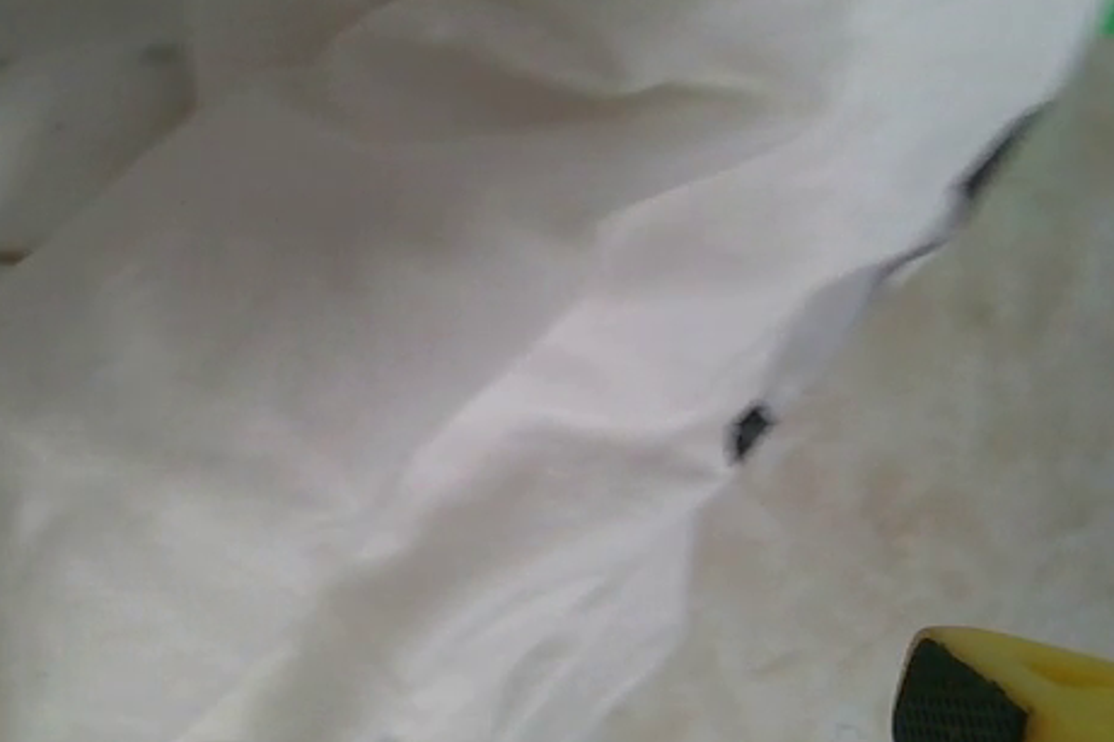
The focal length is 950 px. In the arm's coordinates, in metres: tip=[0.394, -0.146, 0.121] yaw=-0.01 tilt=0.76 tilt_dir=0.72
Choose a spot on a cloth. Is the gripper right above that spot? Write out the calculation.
Cloth: pixel (296, 460)
Spot straight below the gripper: (114, 519)
Error right in the image ≈ 0.014 m
Error up in the image ≈ 0.014 m
Image right, in the arm's axes = (cos(yaw), sin(yaw)) = (cos(-0.01), sin(-0.01)) = (1.000, -0.010)
Image up, in the arm's axes = (-sin(yaw), cos(yaw)) = (0.010, 1.000)
Move = error right * image right + error up * image up = 0.014 * (1.000, -0.010) + 0.014 * (0.010, 1.000) = (0.014, 0.014) m
Target = tip + move = (0.394, -0.146) + (0.014, 0.014) = (0.408, -0.132) m
Length of the move = sqrt(0.014^2 + 0.014^2) = 0.01980 m
Lined up (within 0.02 m)? 0.01980 < 0.02, so yes
